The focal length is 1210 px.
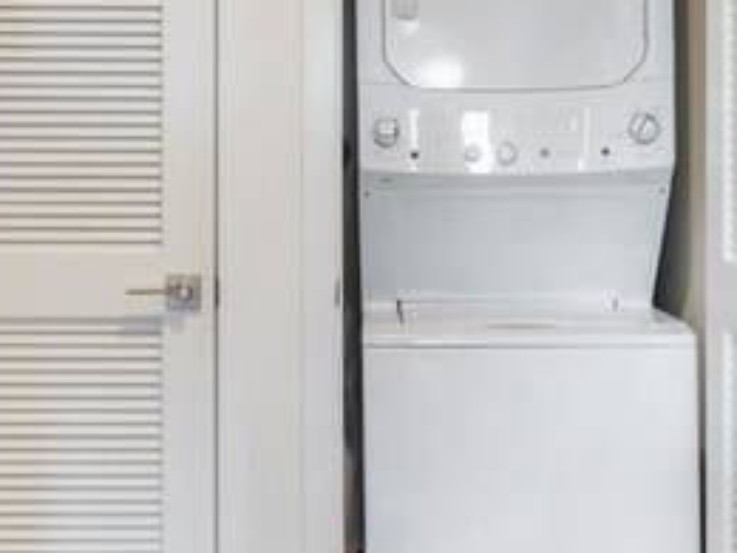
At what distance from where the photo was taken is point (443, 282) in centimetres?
284

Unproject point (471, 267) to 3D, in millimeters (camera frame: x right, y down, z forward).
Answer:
(234, -22, 2836)

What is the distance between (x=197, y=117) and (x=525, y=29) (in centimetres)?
79

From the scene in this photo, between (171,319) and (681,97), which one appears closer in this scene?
(171,319)

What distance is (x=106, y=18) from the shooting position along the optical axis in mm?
2294

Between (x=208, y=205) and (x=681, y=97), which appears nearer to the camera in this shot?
(x=208, y=205)

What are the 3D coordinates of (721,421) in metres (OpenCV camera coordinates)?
(0.65, 0.27, 2.35)

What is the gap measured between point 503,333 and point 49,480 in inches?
37.7

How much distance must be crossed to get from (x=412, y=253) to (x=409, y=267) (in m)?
0.04

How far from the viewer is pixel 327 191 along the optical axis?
235cm

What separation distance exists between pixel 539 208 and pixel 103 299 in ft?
3.37

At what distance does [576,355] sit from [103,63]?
1.12 meters

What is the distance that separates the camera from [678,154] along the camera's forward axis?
287cm

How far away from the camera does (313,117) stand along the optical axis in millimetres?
2329

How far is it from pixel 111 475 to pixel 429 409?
2.14 ft

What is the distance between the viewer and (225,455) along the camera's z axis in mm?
2363

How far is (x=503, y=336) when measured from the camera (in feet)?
8.28

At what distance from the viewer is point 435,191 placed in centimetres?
275

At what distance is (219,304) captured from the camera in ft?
7.69

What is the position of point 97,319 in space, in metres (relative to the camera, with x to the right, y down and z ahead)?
(-0.53, 0.08, 2.34)

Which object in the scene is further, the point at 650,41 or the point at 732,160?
the point at 650,41
